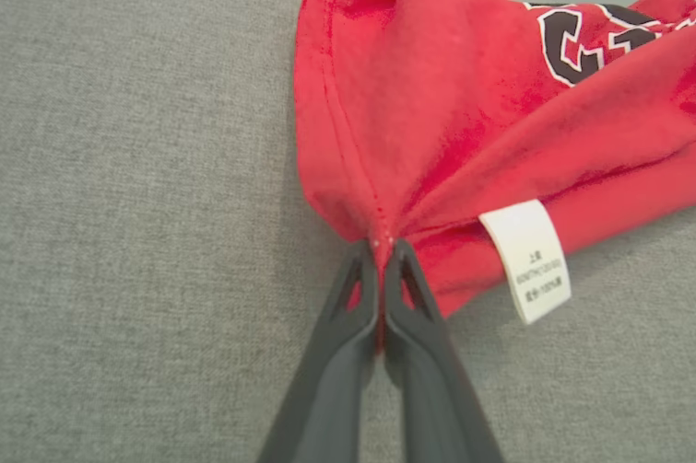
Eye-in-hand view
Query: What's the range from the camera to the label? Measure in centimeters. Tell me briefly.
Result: Somewhere near 14.8 cm.
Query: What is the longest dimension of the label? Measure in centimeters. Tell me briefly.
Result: Estimated 3.8 cm.
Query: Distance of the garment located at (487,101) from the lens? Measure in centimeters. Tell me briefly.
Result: The depth is 20.0 cm.
